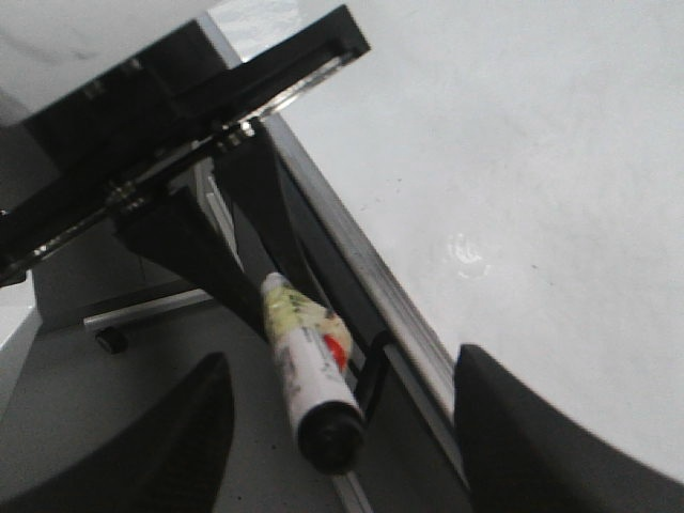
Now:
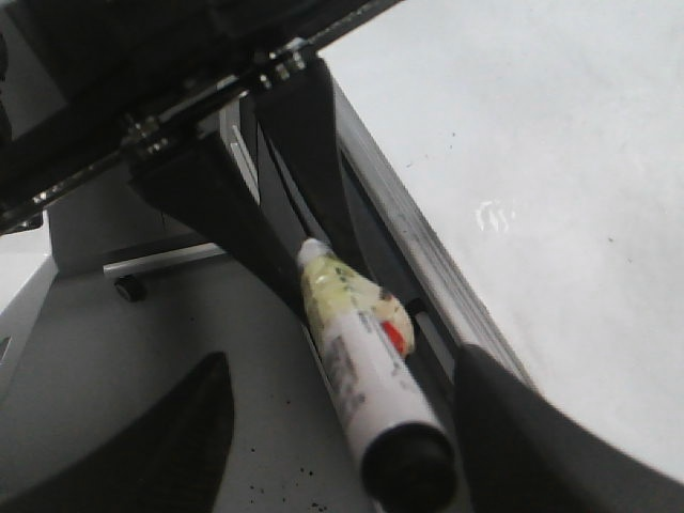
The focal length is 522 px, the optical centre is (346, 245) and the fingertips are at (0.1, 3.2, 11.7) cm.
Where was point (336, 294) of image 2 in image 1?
[287, 315]
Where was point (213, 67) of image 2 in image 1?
[177, 138]
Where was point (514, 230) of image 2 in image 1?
[455, 262]
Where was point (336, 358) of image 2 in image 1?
[283, 363]
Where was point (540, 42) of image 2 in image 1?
[465, 98]
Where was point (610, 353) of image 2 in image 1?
[540, 366]
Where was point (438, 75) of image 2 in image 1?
[383, 129]
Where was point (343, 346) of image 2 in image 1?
[289, 354]
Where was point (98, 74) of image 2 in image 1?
[82, 154]
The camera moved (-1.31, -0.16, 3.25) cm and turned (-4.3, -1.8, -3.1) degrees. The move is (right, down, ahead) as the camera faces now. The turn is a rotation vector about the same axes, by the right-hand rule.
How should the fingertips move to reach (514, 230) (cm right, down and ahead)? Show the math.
Same point in image 1: (455, 262)
Lens distortion: small
Without the rotation = (455, 262) rotated by (4.3, 1.8, 3.1) degrees = (472, 229)
Disparity in x = 472 - 514 = -42 px
Pixels from centre = 472 - 346 = 126 px
Depth = (focal length * move right - pixels from centre * move ahead) / disparity = (522 * (-1.31) - 126 * 3.25) / (-42) = (-683.82 - 409.5) / (-42) = -1093.32 / (-42) = 26.0 cm
Right of the camera = (x - centre x) * depth / focal length = (514 - 346) * 26.0 / 522 = 8.4 cm
Down from the camera = (y - centre y) * depth / focal length = (230 - 245) * 26.0 / 522 = -0.7 cm
Offset = (right, down, depth) - fingertips = (8.4, -0.7, 26.0) - (0.1, 3.2, 11.7) = (8.3, -3.9, 14.3) cm
Would closing now pinch that exact spot? no
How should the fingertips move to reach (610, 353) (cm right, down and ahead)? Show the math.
Same point in image 1: (540, 366)
Lens distortion: small
Without the rotation = (540, 366) rotated by (4.3, 1.8, 3.1) degrees = (550, 337)
Disparity in x = 550 - 610 = -60 px
Pixels from centre = 550 - 346 = 204 px
Depth = (focal length * move right - pixels from centre * move ahead) / disparity = (522 * (-1.31) - 204 * 3.25) / (-60) = (-683.82 - 663) / (-60) = -1346.82 / (-60) = 22.4 cm
Right of the camera = (x - centre x) * depth / focal length = (610 - 346) * 22.4 / 522 = 11.3 cm
Down from the camera = (y - centre y) * depth / focal length = (353 - 245) * 22.4 / 522 = 4.6 cm
Offset = (right, down, depth) - fingertips = (11.3, 4.6, 22.4) - (0.1, 3.2, 11.7) = (11.2, 1.4, 10.7) cm
Would closing now pinch that exact spot? no
